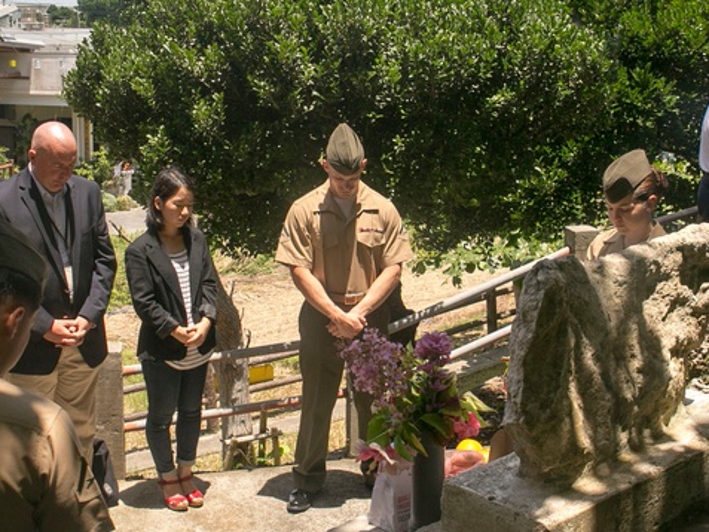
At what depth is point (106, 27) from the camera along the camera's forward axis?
9.96 meters

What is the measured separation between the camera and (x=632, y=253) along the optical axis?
352 cm

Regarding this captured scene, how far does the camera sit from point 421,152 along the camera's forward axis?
9021 mm

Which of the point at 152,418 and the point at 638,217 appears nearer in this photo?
the point at 638,217

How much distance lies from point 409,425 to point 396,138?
16.5 feet

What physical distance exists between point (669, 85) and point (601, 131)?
2.32 ft

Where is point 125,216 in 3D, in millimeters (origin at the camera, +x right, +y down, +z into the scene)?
(-6151, -1349, 28584)

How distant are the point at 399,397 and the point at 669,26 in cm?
606

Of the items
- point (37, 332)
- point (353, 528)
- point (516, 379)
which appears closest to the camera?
point (516, 379)

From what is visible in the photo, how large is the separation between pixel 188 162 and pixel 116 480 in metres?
3.97

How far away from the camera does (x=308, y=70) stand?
8.55 m

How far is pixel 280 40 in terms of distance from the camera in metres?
8.53

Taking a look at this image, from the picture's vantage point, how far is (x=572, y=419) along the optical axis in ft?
10.5

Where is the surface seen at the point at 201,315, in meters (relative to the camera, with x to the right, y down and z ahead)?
(-0.79, 0.25, 5.53)

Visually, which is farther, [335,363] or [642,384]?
[335,363]

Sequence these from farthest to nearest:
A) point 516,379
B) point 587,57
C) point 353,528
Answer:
point 587,57 > point 353,528 > point 516,379

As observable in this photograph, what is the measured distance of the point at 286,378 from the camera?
13.8 m

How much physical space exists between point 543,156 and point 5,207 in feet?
17.9

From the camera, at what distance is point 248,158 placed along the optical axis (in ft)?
29.5

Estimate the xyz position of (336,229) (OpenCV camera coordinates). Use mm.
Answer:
(-92, -191, 5518)

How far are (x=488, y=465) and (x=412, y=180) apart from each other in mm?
5881

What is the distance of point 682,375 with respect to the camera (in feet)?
12.1
